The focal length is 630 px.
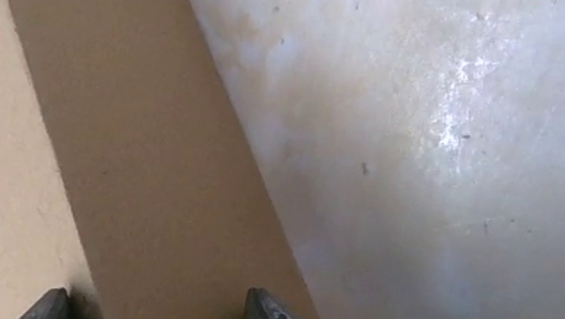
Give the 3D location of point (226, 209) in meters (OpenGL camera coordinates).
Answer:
(-0.014, -0.013, -0.159)

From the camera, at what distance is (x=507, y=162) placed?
123mm

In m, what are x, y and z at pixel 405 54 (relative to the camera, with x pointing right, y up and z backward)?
(0.025, 0.021, -0.138)

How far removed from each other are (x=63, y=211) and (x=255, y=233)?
49mm

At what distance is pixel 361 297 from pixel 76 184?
7.2cm

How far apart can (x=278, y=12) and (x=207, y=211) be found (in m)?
0.05

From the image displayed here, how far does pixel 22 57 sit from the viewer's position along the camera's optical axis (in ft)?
0.48

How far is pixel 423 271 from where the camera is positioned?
13.9 cm

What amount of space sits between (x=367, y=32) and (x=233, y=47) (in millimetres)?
48

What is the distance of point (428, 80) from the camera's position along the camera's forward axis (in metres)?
0.13

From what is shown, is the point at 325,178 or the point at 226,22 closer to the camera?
the point at 325,178

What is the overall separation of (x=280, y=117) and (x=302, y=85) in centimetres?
1.2

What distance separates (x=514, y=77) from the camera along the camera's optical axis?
12.1 cm

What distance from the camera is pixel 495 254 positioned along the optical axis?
0.13 m

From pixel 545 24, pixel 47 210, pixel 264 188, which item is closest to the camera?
pixel 545 24

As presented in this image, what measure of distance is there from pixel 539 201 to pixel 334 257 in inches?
2.09

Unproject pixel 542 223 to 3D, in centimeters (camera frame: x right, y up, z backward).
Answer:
(4.5, -1.2, -11.9)

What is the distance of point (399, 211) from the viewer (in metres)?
0.14

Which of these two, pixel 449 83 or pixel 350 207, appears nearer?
pixel 449 83

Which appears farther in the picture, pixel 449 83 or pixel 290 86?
pixel 290 86

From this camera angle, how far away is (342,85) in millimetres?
151

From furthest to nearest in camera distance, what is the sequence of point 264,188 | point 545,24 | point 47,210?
point 264,188, point 47,210, point 545,24

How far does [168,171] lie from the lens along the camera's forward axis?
0.15 m
